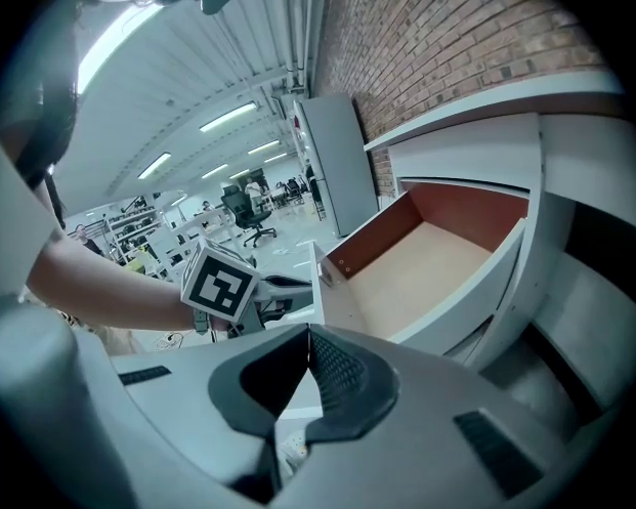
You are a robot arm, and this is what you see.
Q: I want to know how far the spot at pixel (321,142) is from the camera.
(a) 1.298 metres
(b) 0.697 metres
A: (a)
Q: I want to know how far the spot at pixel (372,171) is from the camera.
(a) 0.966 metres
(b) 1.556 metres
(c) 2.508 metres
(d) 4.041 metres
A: (b)
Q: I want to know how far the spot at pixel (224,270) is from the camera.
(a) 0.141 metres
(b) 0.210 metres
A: (a)
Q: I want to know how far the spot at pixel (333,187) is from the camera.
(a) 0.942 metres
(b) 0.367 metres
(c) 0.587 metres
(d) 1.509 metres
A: (d)
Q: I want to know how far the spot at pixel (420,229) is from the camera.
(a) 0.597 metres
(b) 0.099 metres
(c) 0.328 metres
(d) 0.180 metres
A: (c)
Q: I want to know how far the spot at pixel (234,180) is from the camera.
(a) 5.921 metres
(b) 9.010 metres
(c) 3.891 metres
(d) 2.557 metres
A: (c)
